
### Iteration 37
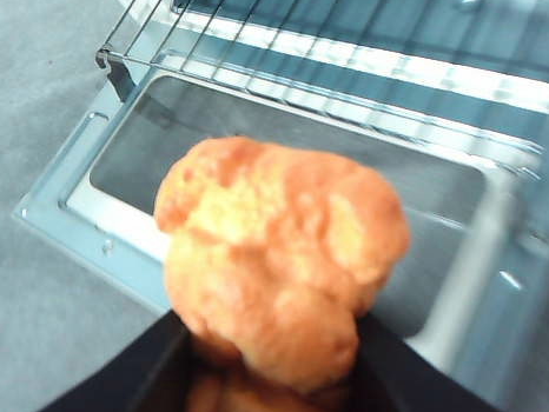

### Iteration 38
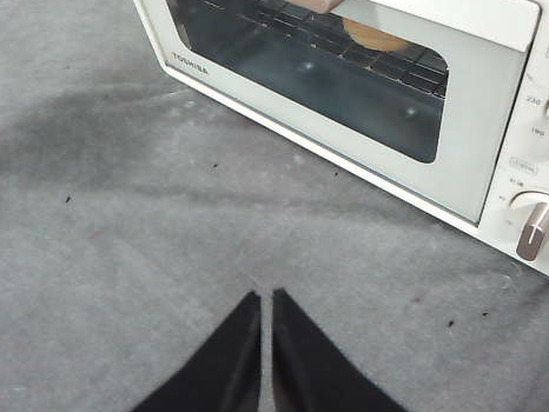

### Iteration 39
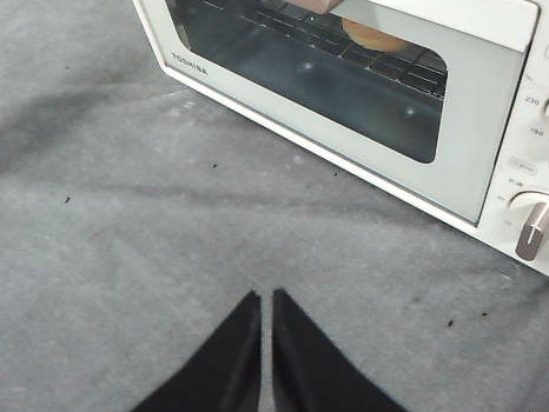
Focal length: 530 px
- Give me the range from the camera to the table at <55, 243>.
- 413 mm
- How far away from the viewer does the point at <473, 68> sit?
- 248 mm
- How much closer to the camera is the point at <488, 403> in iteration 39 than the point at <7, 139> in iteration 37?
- 121 mm
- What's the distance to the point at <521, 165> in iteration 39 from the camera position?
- 269 mm
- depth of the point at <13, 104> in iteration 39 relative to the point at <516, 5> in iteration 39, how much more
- 303 mm
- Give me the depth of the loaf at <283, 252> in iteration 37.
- 96 mm
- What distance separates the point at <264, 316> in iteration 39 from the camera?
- 358 mm
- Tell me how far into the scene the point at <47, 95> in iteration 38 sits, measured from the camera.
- 510 mm
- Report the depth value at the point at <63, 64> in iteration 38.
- 535 mm
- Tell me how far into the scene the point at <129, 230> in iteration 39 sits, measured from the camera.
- 411 mm
